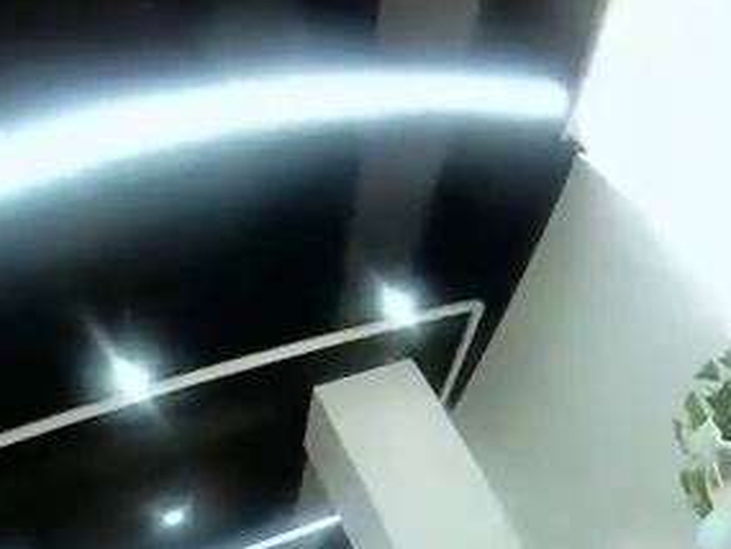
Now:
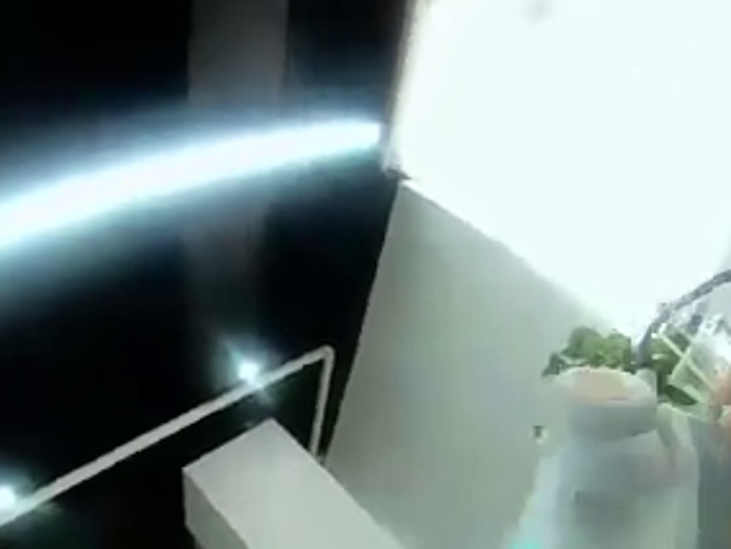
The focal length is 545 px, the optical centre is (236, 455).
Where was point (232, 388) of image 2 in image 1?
[377, 320]
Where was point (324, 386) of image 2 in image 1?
[467, 338]
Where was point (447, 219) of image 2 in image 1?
[617, 200]
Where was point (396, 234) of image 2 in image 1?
[565, 204]
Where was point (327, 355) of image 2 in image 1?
[476, 308]
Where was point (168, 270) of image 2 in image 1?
[340, 192]
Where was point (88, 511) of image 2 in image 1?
[210, 411]
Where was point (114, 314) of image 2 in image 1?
[274, 222]
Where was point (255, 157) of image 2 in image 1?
[439, 97]
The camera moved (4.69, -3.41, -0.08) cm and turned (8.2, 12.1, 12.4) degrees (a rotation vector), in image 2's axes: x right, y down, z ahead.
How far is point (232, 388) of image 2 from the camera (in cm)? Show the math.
Same point in image 1: (377, 320)
Lens distortion: small
Corrected for the turn = (377, 320) rotated by (-8.2, -12.1, -12.4) degrees = (235, 389)
Parallax in x = 235 - 232 = 3 px, too small to triangulate
Depth by eye: about 320.1 cm
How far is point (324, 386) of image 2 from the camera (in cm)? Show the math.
Same point in image 1: (467, 338)
Lens distortion: too large to triangulate
Depth by eye: about 389.7 cm
